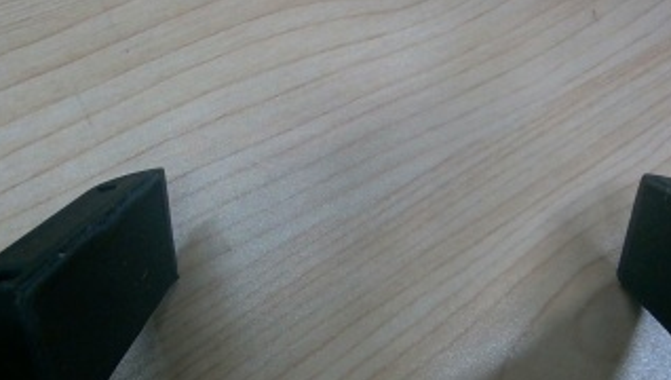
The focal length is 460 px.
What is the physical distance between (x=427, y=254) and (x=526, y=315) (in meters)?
0.02

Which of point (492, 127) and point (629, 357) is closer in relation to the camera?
point (629, 357)

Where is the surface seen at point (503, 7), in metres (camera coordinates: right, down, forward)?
(0.047, -0.051, 0.124)

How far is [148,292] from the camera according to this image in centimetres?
7.9

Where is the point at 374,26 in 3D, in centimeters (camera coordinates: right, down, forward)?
(1.1, -4.4, 12.2)

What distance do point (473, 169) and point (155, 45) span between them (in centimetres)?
8.8

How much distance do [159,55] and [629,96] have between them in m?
0.12

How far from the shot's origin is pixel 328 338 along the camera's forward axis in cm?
9.2

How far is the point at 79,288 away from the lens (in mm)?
63

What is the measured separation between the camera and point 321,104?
0.11m

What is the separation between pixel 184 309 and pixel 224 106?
4.8 centimetres

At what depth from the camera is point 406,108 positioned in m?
0.11

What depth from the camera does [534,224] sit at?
0.326 feet

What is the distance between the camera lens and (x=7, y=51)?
4.80 inches

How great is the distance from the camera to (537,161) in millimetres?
105

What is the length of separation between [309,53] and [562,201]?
7.2 centimetres

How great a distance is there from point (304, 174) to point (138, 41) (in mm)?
60

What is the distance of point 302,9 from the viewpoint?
12.5 centimetres

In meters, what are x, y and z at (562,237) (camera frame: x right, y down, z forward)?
(0.050, 0.010, 0.098)

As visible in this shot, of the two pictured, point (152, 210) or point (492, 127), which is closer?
point (152, 210)
